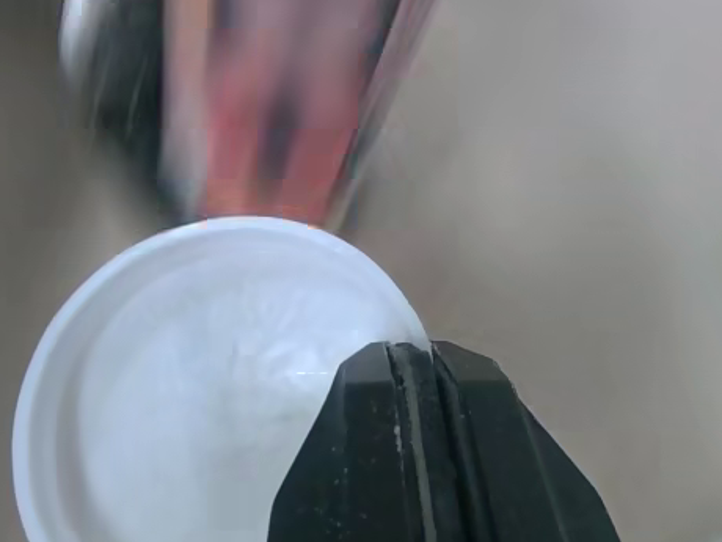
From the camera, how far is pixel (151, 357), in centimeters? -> 10.1 cm
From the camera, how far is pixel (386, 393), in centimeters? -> 7.4 cm
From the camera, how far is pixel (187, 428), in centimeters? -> 10.0 cm
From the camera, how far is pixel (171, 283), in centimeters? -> 10.2 cm
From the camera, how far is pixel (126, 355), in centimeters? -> 10.0 cm
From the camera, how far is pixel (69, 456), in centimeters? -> 9.2 cm
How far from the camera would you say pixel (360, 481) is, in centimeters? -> 6.0 cm
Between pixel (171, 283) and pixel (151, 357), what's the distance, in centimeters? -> 1.3 cm
